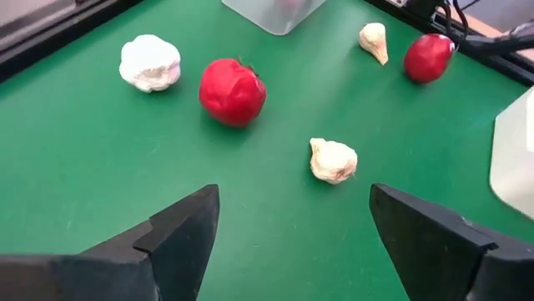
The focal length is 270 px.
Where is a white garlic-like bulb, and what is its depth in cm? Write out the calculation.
Position in the image: (148, 68)
Edges: (137, 87), (162, 40)
Apparent size = sqrt((162 - 137)^2 + (87 - 40)^2) = 53 px
Physical size: about 5.5 cm
Depth = focal length * physical size / apparent size = 270 * 5.5 / 53 = 28.0 cm
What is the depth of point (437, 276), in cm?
7.0
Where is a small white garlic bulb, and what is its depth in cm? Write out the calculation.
Position in the image: (373, 44)
Edges: (361, 45), (386, 42)
Apparent size = sqrt((386 - 361)^2 + (45 - 42)^2) = 25 px
Physical size: about 3.7 cm
Depth = focal length * physical size / apparent size = 270 * 3.7 / 25 = 40.0 cm
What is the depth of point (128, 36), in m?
0.338
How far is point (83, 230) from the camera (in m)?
0.223
